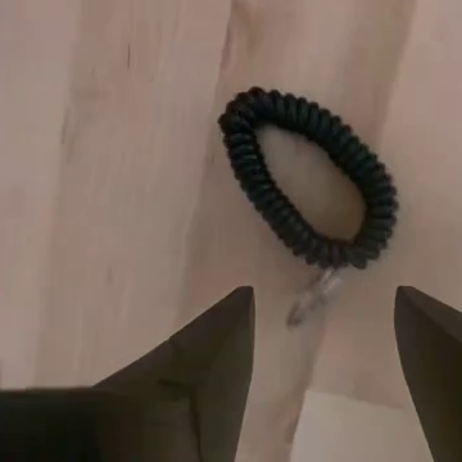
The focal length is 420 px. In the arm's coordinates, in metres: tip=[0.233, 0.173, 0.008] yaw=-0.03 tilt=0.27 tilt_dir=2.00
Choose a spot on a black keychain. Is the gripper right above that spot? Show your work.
Black keychain: pixel (308, 179)
Where the gripper would land: (330, 284)
Gap right in the image ≈ -0.007 m
Gap up in the image ≈ 0.032 m
Image right, in the arm's axes = (cos(yaw), sin(yaw)) = (cos(-0.03), sin(-0.03)) = (1.000, -0.030)
Image up, in the arm's axes = (-sin(yaw), cos(yaw)) = (0.030, 1.000)
Move = gap right × image right + gap up × image up = -0.007 × (1.000, -0.030) + 0.032 × (0.030, 1.000) = (-0.006, 0.032) m
New position = tip + move = (0.233, 0.173) + (-0.006, 0.032) = (0.227, 0.205) m
Distance to move = √((-0.006)² + 0.032²) = 0.033 m
Lined up (within 0.02 m)? 0.033 ≥ 0.02, so no
